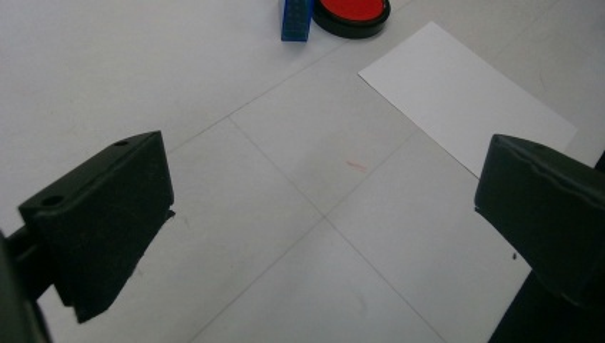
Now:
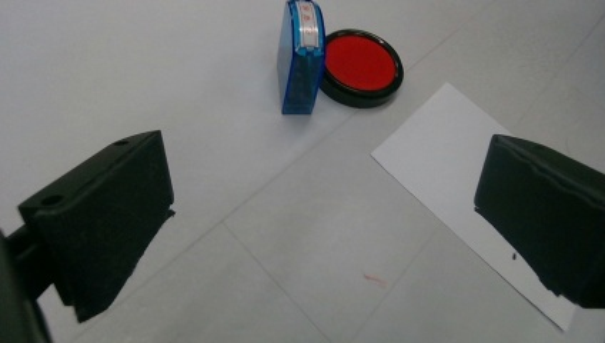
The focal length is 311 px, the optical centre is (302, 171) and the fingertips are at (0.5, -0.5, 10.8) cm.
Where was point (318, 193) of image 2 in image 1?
[311, 100]
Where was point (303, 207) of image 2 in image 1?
[297, 110]
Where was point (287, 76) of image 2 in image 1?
[283, 8]
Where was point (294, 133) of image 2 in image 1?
[291, 56]
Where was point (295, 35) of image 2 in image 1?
out of view
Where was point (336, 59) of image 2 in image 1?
out of view
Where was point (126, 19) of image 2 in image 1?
out of view
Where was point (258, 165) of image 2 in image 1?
[260, 77]
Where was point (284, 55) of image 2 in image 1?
out of view
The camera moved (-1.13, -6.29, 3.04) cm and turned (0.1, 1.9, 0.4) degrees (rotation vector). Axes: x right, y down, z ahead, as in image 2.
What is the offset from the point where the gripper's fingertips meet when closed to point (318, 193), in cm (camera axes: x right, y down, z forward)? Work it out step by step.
Match in image 1: (311, 100)
Lens distortion: small
Without the rotation = (311, 100) rotated by (-0.1, -1.9, -0.4) degrees = (300, 101)
Shift in y = 101 - 193 = -92 px
Pixels from centre = 101 - 171 = -70 px
Depth = (focal length · move down - pixels from centre · move ahead) / shift = (311 · (-6.29) - (-70) · 3.04) / (-92) = (-1956.19 - (-212.8)) / (-92) = -1743.39 / (-92) = 18.9 cm
Right of the camera = (x - centre x) · depth / focal length = (318 - 302) · 18.9 / 311 = 1.0 cm
Down from the camera = (y - centre y) · depth / focal length = (193 - 171) · 18.9 / 311 = 1.3 cm
Offset = (right, down, depth) - fingertips = (1.0, 1.3, 18.9) - (0.5, -0.5, 10.8) = (0.5, 1.8, 8.1) cm
If I closed now, would that point be between the fingertips? no
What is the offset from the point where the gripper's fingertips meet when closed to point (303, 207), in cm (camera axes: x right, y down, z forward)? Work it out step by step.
Match in image 1: (297, 110)
Lens distortion: small
Without the rotation = (297, 110) rotated by (-0.1, -1.9, -0.4) degrees = (286, 111)
Shift in y = 111 - 207 = -96 px
Pixels from centre = 111 - 171 = -60 px
Depth = (focal length · move down - pixels from centre · move ahead) / shift = (311 · (-6.29) - (-60) · 3.04) / (-96) = (-1956.19 - (-182.4)) / (-96) = -1773.79 / (-96) = 18.5 cm
Right of the camera = (x - centre x) · depth / focal length = (303 - 302) · 18.5 / 311 = 0.1 cm
Down from the camera = (y - centre y) · depth / focal length = (207 - 171) · 18.5 / 311 = 2.1 cm
Offset = (right, down, depth) - fingertips = (0.1, 2.1, 18.5) - (0.5, -0.5, 10.8) = (-0.4, 2.6, 7.7) cm
If I closed now, would that point be between the fingertips? no
